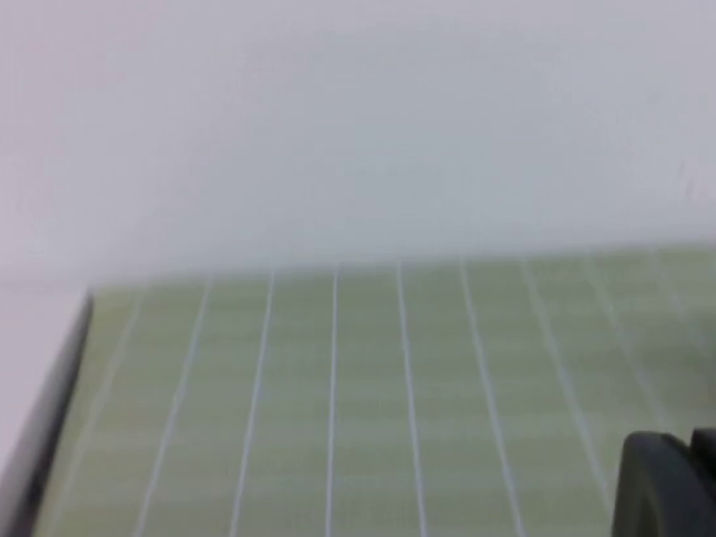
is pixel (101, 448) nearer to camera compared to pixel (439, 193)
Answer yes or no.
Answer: yes
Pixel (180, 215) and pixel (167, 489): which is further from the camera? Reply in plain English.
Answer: Pixel (180, 215), by depth.
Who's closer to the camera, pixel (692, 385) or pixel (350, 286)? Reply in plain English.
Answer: Closer: pixel (692, 385)
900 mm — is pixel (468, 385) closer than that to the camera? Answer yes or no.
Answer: yes
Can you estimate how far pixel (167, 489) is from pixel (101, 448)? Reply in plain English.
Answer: Somewhere around 53 mm.
